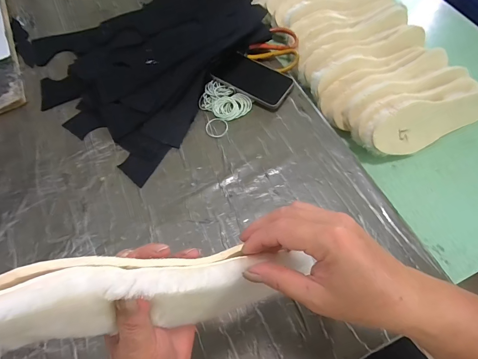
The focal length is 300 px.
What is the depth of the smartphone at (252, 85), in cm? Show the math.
Edges: (221, 60), (286, 97)
True size parallel to the image plane ≈ 14.5 cm
Size in pixels = √((286 - 221)² + (97 - 60)²) = 75 px
Distance = focal length · true size / size in pixels = 300 · 14.5 / 75 = 58.0 cm
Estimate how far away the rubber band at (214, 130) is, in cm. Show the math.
Edges: (204, 128), (229, 128)
True size parallel to the image plane ≈ 4.5 cm
Size in pixels = 229 - 204 = 25 px
Distance = focal length · true size / size in pixels = 300 · 4.5 / 25 = 54.0 cm
